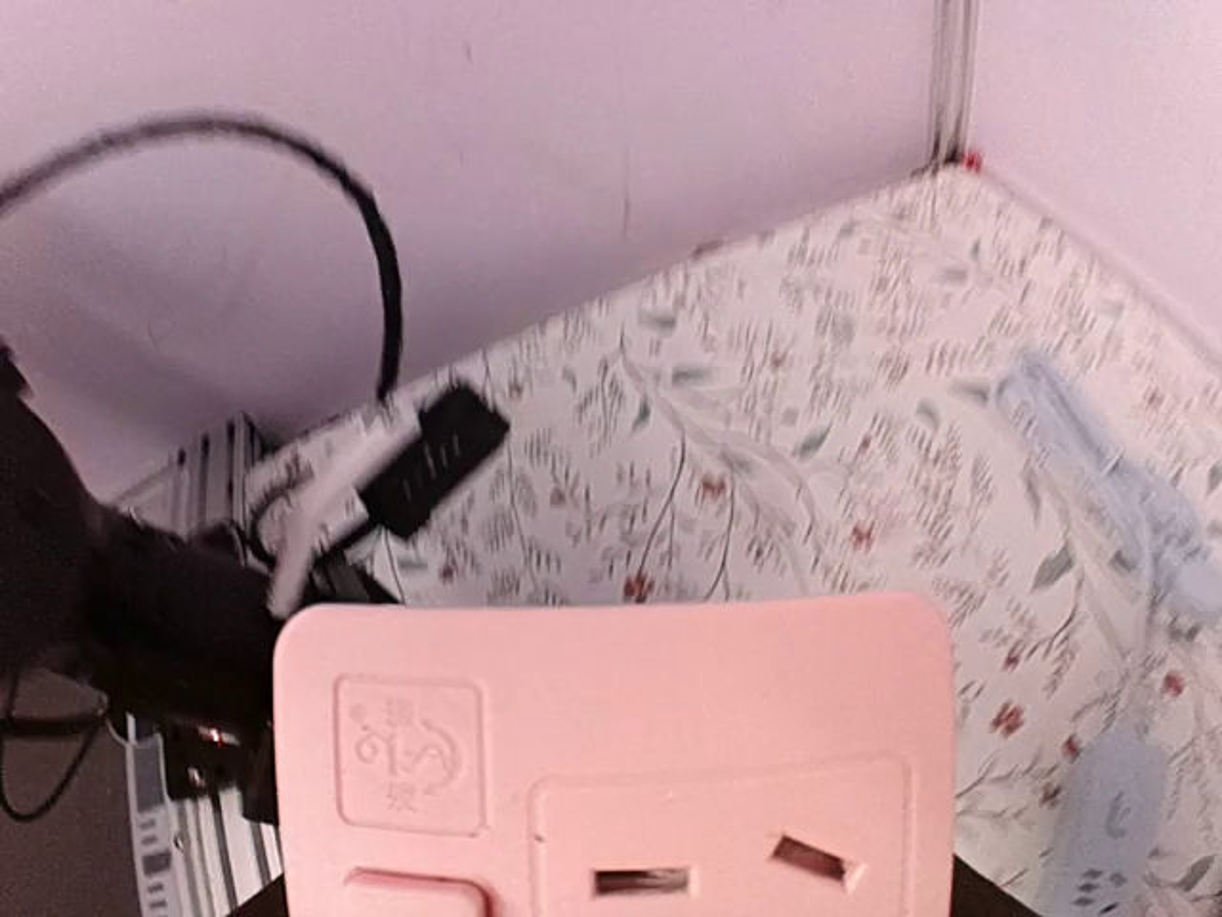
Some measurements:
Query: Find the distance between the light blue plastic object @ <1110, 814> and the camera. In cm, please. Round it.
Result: 21 cm.
